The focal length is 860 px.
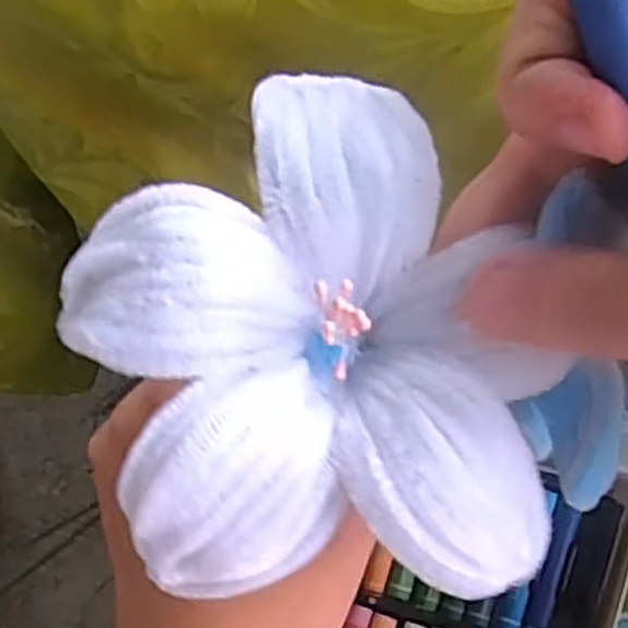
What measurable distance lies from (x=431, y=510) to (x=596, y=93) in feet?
0.25

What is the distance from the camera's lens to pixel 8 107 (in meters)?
0.36

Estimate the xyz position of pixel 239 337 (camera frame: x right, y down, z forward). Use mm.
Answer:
(-13, 5, 162)

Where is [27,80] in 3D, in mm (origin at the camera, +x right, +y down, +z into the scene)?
(-103, -82, 347)

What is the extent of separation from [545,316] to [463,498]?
37 mm

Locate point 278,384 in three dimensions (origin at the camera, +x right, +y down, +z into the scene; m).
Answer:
(-0.006, 0.014, 0.166)

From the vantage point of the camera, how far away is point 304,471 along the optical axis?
0.16 m

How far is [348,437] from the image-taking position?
160mm

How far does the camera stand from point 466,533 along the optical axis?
0.515ft

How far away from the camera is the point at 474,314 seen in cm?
16.7

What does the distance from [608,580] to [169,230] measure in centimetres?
28.3

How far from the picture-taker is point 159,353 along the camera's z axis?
6.26 inches

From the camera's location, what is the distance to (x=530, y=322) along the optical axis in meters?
0.16

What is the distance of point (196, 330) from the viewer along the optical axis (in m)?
0.16

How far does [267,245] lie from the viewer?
16.6 centimetres
